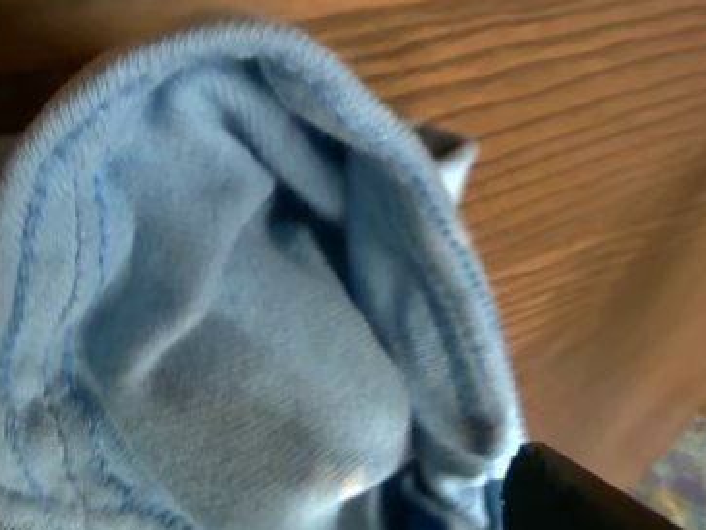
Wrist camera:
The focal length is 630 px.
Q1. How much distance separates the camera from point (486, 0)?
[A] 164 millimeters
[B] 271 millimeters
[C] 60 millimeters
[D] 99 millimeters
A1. A

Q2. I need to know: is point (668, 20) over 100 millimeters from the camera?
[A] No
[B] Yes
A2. B

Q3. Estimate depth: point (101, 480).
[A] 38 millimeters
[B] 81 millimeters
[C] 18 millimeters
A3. B

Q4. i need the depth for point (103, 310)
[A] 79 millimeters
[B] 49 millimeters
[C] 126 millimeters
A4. A

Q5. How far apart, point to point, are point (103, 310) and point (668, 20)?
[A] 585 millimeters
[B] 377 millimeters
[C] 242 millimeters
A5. C

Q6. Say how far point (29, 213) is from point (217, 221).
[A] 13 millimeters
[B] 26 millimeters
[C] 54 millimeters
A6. B

